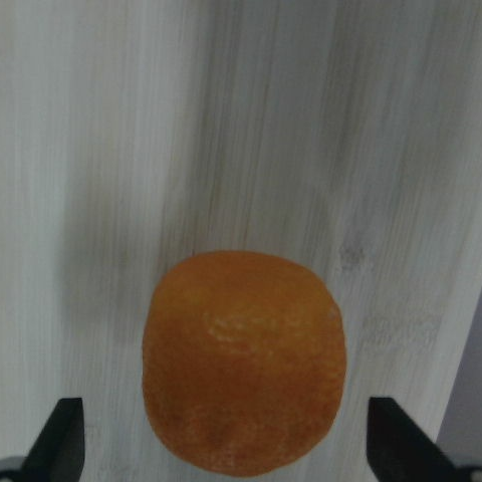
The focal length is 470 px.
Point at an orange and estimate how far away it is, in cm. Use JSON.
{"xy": [244, 343], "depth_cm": 13.5}
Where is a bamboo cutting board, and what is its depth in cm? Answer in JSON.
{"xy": [105, 141], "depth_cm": 17.7}
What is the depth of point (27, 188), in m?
0.18
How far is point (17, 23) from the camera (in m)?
0.16
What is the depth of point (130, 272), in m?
0.19
